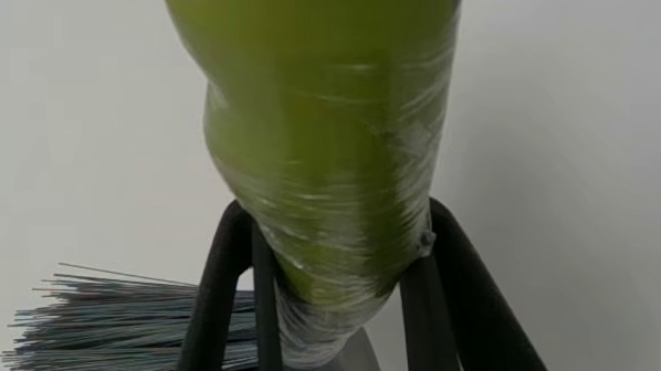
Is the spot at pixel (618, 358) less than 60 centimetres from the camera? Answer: Yes.
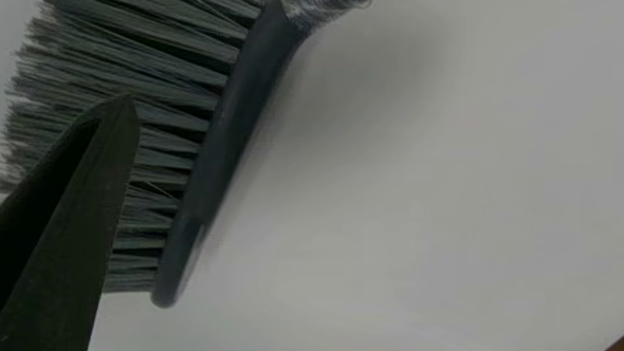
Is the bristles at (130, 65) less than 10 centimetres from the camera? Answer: No.
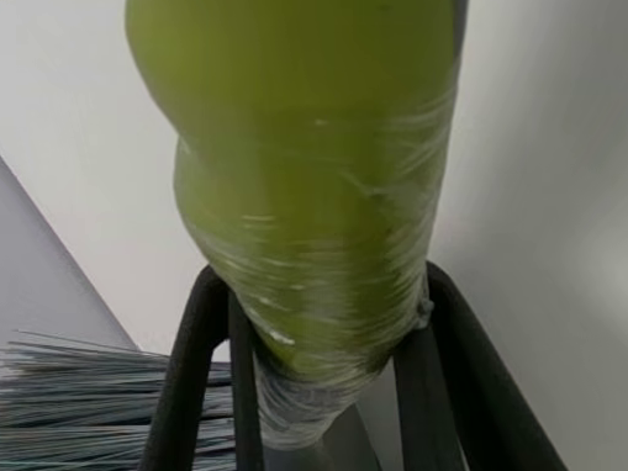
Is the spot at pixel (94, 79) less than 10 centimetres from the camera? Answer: No.
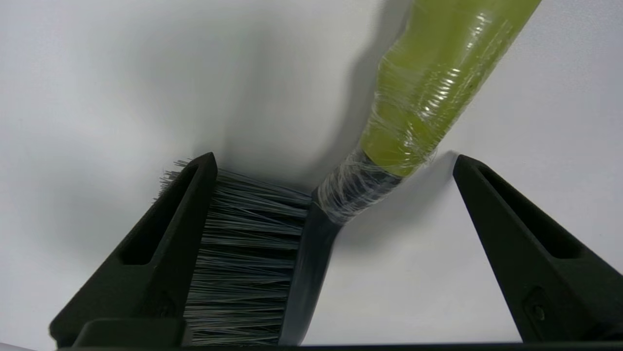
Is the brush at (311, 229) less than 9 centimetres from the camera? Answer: No.
